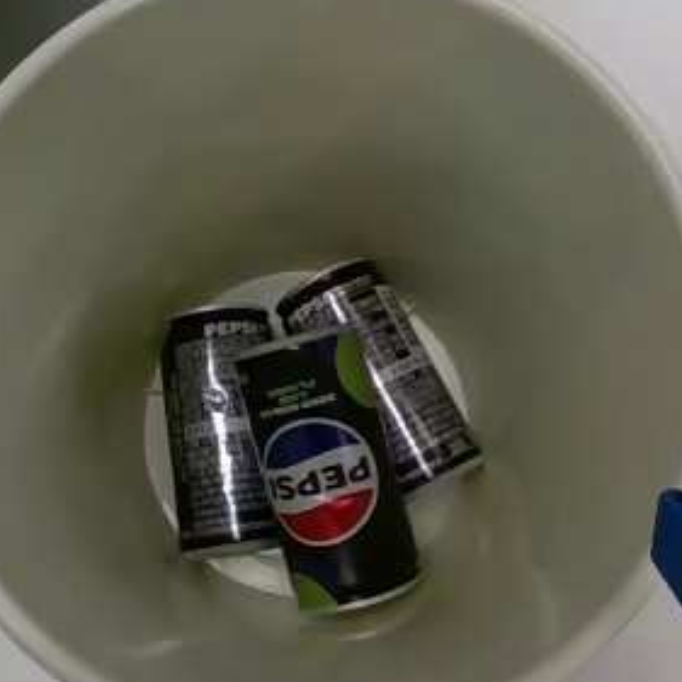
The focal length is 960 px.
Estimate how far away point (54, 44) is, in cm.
26.4
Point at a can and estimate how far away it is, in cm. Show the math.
Position in the image: (316, 428)
Opposite edges: (294, 337), (364, 605)
Span in the image = √((364 − 294)² + (605 − 337)²) = 277 px
True span ≈ 10.7 cm
Distance = focal length × true span / span in the image = 960 × 10.7 / 277 = 37.1 cm
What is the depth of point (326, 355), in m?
0.387
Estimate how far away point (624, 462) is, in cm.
26.4
